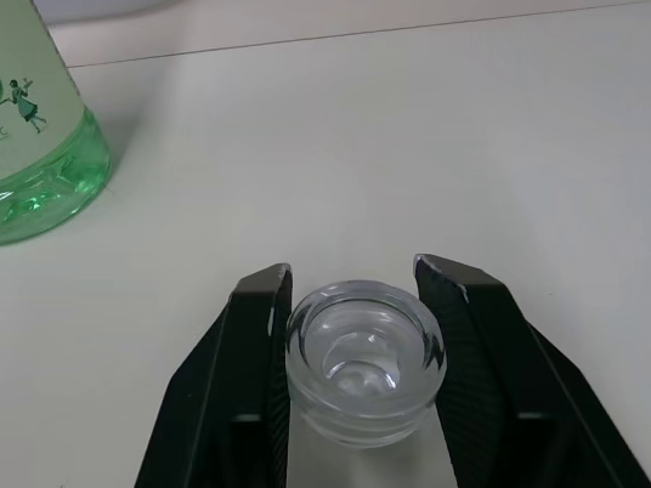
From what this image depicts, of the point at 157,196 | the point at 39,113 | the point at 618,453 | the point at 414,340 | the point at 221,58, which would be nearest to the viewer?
the point at 618,453

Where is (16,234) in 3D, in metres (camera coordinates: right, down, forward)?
(-0.103, -0.003, 0.155)

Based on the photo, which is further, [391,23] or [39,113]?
[391,23]

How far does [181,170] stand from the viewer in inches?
7.03

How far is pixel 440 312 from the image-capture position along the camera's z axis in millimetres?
85

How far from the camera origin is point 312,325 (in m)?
0.087

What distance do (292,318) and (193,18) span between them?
242 millimetres

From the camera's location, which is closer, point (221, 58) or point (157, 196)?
point (157, 196)

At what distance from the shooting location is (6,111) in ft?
0.423

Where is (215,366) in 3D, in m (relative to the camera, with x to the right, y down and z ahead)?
(-0.015, 0.017, 0.065)

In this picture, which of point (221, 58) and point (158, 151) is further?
point (221, 58)

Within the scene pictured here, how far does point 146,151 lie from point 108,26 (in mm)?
130

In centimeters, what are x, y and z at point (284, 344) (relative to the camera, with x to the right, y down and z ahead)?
(-0.7, 1.7, 8.1)

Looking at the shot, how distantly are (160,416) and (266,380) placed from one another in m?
0.014

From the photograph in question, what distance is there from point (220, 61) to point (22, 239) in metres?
0.127

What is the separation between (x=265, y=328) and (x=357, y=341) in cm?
2.3

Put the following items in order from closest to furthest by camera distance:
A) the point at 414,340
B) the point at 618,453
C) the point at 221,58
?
1. the point at 618,453
2. the point at 414,340
3. the point at 221,58

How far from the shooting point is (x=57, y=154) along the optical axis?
14.7 centimetres

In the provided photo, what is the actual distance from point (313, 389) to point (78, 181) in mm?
122

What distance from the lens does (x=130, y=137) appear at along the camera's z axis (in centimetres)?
19.5

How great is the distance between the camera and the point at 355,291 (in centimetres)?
8.9

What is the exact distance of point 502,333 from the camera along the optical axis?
68 mm

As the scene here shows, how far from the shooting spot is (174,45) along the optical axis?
25.1 cm
